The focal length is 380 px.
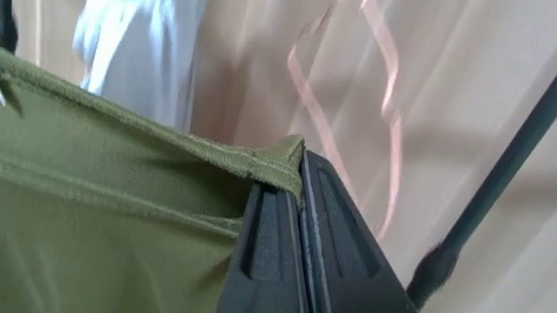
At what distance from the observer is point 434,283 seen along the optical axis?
0.407 meters

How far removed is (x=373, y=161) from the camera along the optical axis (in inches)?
24.76

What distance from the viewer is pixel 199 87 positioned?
67.4 cm

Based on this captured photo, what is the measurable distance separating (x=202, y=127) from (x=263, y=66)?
170mm

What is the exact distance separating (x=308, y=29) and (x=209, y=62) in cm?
18.0

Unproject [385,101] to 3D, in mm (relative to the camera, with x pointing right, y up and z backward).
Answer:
(163, 83, -587)

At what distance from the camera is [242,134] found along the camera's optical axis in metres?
0.686

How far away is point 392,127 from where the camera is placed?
598 mm

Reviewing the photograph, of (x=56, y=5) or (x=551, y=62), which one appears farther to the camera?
(x=56, y=5)

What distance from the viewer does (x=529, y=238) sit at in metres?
0.598

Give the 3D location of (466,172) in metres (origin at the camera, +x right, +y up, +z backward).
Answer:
(0.290, -0.026, -0.592)

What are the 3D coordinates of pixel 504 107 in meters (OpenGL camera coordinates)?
(0.317, 0.068, -0.541)

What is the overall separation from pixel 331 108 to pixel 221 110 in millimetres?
196

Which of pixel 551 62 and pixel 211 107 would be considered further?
pixel 211 107

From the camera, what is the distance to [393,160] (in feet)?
2.029

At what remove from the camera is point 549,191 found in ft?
1.849

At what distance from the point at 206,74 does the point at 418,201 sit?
416 mm

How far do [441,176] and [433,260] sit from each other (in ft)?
0.774

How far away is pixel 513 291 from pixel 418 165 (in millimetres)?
280

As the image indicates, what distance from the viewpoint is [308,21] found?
0.575 meters
